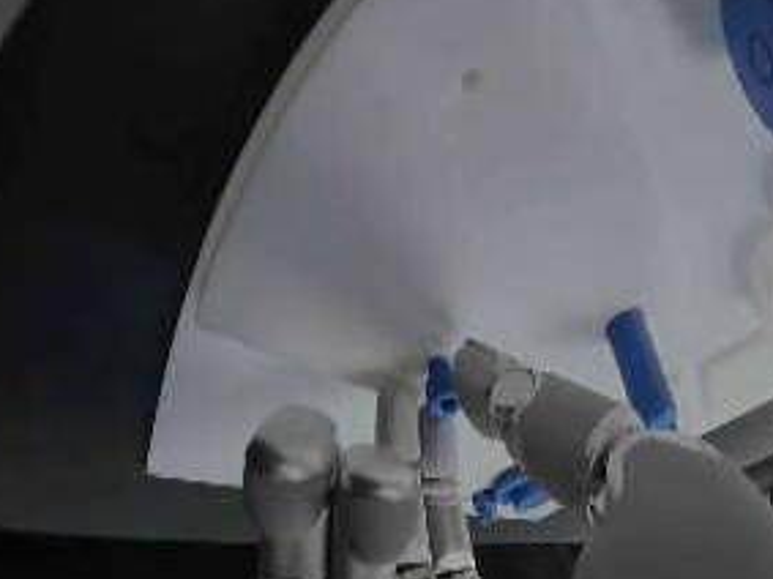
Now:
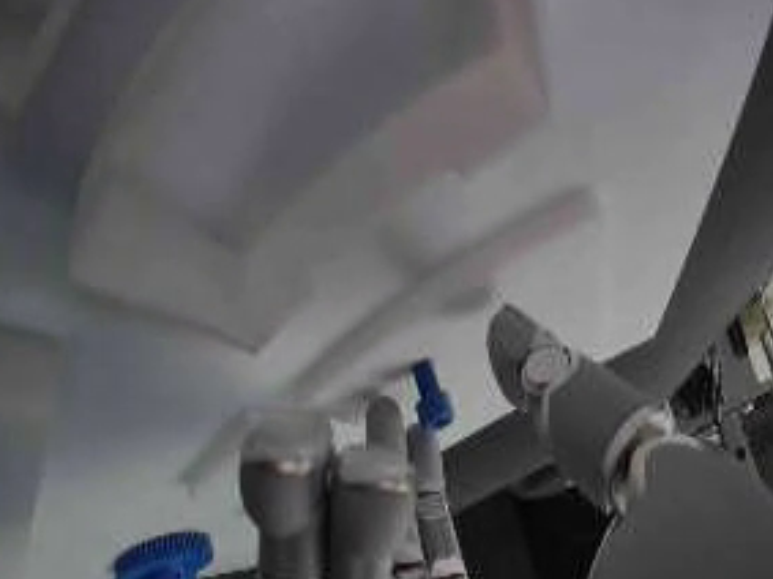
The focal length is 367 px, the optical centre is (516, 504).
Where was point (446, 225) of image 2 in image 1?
out of view
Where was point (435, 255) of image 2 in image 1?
out of view
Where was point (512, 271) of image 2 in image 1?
out of view
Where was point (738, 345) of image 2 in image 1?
out of view
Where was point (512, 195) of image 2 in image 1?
out of view
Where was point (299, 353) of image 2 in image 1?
[724, 347]
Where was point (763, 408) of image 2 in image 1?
out of view
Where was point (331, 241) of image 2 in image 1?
out of view
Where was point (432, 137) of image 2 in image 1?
out of view
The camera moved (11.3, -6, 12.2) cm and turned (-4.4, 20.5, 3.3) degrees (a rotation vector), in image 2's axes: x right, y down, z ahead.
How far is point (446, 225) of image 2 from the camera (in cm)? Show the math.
Match in image 1: out of view, so can't triangulate
Estimated depth ≈ 8.2 cm
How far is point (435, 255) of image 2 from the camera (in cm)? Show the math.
Match in image 1: out of view, so can't triangulate
Estimated depth ≈ 9.0 cm
